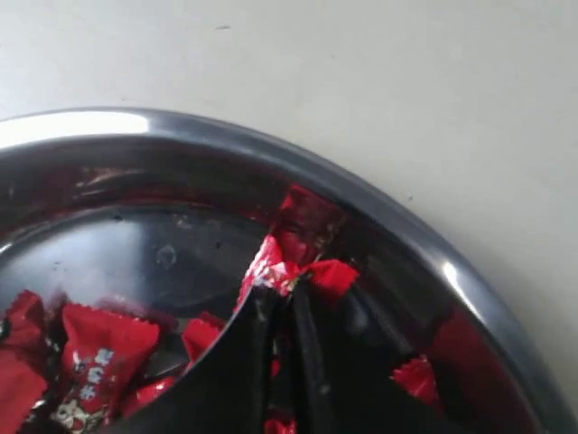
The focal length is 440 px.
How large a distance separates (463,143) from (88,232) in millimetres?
120

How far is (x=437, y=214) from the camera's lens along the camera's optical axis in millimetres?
139

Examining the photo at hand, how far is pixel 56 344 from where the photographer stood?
0.447 feet

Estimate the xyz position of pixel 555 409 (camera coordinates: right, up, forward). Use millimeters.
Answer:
(62, -49, 104)

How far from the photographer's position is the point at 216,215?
0.448 feet

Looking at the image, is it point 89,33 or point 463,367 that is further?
point 89,33

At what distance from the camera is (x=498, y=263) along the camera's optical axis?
13.7 centimetres

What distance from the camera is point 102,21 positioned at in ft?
0.478

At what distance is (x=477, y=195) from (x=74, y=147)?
0.380 ft

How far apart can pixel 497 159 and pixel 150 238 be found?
0.110m

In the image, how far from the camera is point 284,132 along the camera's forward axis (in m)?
0.142

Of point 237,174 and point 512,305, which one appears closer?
point 237,174

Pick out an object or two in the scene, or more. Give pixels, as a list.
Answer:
- single red candy (302,269)

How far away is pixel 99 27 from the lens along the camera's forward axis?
0.146 meters

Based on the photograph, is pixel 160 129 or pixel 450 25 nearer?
pixel 160 129

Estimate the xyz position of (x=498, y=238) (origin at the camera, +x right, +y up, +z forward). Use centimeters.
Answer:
(6.5, -1.2, 13.8)

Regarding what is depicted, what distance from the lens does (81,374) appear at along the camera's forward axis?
13.1 cm
